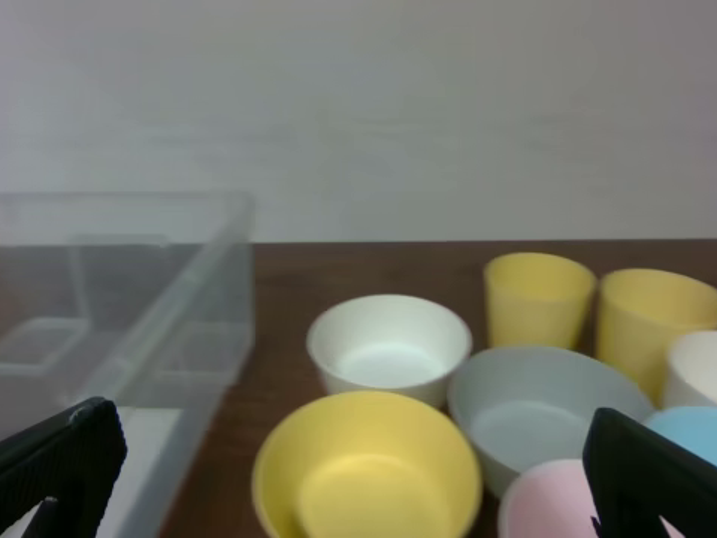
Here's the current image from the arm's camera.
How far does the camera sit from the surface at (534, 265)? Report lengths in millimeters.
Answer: 392 millimeters.
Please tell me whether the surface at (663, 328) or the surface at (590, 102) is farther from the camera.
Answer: The surface at (590, 102).
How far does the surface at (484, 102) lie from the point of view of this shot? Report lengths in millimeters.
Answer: 555 millimeters.
